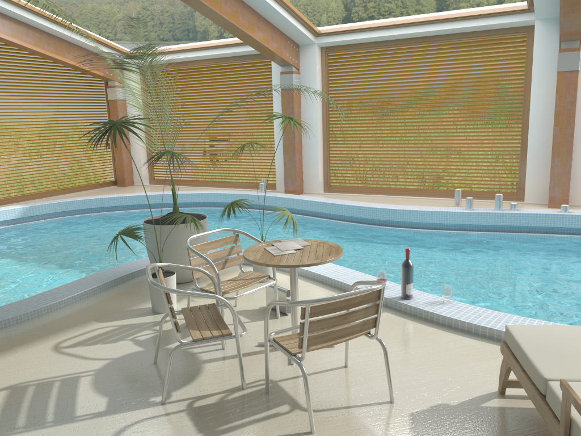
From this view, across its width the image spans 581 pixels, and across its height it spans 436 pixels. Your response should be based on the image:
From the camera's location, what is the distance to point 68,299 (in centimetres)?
464

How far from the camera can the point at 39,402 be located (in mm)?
3037

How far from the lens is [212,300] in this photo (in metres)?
4.65

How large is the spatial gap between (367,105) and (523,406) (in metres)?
8.20

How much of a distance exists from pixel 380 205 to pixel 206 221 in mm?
4322

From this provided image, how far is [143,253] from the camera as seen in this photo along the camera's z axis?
7.39 m

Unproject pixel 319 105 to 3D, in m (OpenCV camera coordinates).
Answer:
(0.59, -2.32, 10.40)

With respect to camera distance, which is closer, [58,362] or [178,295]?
[58,362]

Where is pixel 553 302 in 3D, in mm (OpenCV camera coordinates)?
(2611, 842, 4995)

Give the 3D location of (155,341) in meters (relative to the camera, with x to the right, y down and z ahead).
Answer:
(-1.03, 0.94, 3.83)

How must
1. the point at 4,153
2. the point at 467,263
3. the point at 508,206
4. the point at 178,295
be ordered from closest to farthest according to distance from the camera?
the point at 178,295, the point at 467,263, the point at 508,206, the point at 4,153

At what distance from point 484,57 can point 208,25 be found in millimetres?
11085

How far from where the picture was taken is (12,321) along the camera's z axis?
4.21m

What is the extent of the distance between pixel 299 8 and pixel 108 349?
1559 cm

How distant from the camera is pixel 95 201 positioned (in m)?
10.7

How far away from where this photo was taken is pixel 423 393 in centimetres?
300

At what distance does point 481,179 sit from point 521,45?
920 cm

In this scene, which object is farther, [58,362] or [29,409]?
[58,362]

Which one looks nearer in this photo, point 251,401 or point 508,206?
point 251,401

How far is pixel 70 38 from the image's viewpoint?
11.0m

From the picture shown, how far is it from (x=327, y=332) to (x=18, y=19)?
34.1ft

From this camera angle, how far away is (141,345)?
12.4 feet

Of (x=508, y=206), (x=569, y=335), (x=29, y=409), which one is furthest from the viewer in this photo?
(x=508, y=206)
